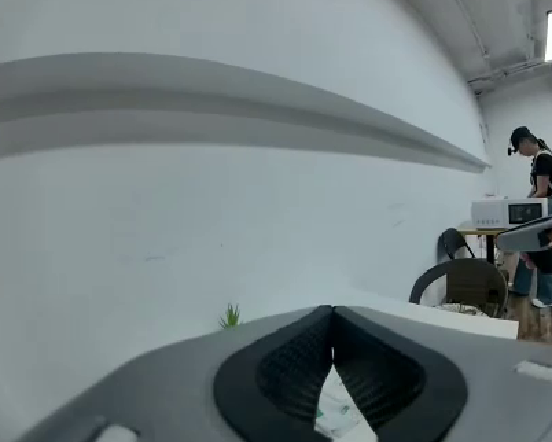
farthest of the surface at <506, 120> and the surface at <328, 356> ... surface at <506, 120>
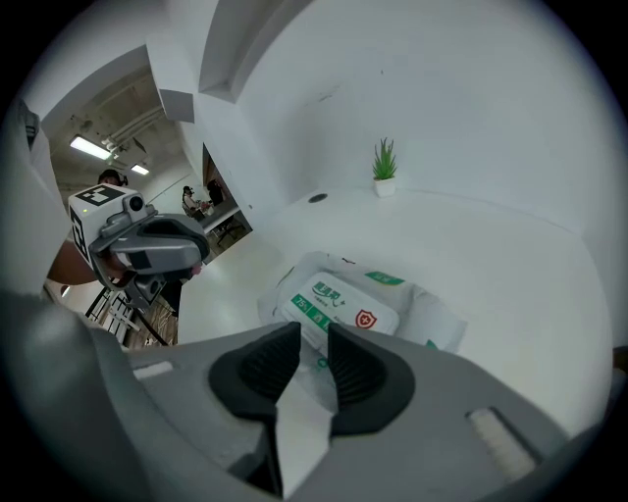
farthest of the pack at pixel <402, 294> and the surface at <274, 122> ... surface at <274, 122>
